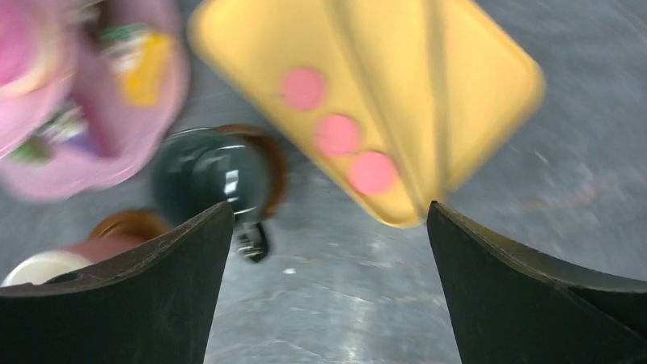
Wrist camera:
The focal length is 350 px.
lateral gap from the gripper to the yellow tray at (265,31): 67 mm to the left
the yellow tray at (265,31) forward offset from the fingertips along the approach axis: 259 mm
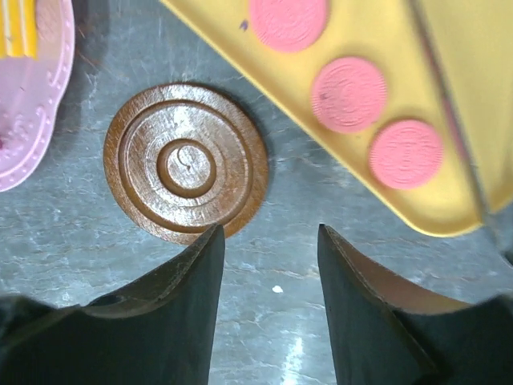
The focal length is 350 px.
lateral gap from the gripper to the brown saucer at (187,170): 56 mm to the left
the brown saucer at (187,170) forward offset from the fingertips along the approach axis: 80 mm
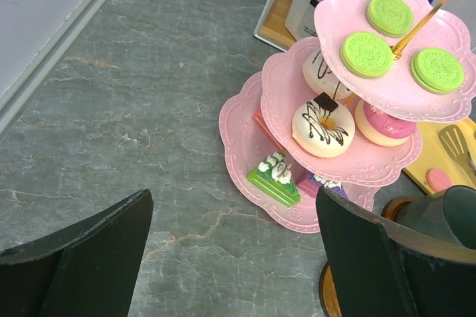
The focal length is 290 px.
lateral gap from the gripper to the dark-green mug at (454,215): 293 mm to the right
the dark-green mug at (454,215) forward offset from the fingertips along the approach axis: 106 mm
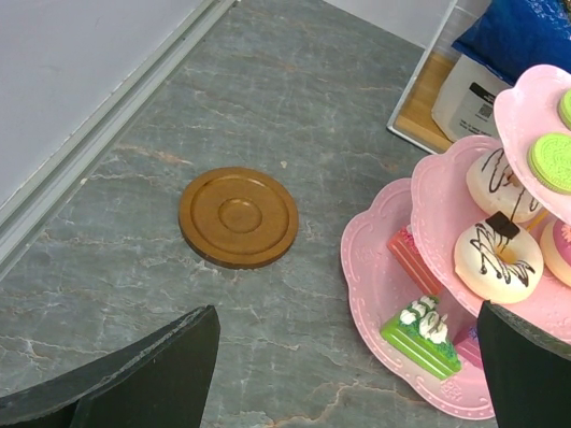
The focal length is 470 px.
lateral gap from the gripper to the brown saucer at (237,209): 107 mm to the left
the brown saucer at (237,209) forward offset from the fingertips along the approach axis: 235 mm
